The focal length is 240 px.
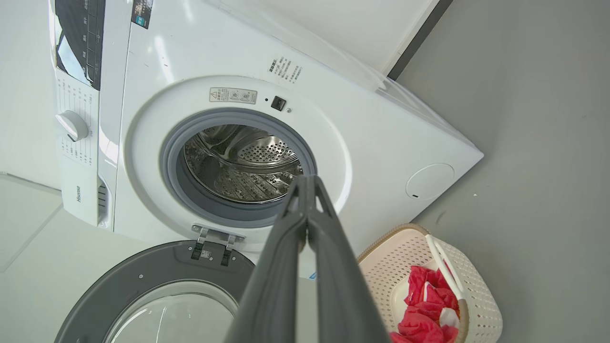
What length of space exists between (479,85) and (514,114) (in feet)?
0.482

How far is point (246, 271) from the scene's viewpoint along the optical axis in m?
0.614

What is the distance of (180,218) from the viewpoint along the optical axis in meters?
0.607

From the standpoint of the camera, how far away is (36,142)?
98.4 cm

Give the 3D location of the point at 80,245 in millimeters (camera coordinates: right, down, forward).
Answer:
(-976, 339, 999)

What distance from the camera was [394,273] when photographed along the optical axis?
60.4cm

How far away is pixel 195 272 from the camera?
562 mm

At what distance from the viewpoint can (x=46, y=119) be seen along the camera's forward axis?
0.923 metres

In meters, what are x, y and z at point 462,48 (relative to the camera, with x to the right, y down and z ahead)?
(0.494, -0.370, 0.712)

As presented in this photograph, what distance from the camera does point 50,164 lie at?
1.054 m

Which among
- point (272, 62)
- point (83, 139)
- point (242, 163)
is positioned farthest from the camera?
point (242, 163)

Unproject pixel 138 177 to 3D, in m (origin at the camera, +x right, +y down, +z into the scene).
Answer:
(-0.362, 0.020, 0.514)

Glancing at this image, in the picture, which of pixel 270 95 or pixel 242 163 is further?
pixel 242 163

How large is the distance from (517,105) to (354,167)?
0.398 meters

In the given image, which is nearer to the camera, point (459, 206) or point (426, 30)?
point (459, 206)

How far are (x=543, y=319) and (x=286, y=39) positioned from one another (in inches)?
24.36

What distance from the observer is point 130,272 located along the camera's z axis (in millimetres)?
509

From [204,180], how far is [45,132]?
0.909 meters

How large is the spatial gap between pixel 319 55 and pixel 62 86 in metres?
0.452

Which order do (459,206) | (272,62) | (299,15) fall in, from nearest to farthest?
(272,62), (459,206), (299,15)

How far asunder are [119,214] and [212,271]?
0.856 feet

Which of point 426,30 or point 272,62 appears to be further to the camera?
point 426,30

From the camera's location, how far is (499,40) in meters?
0.603
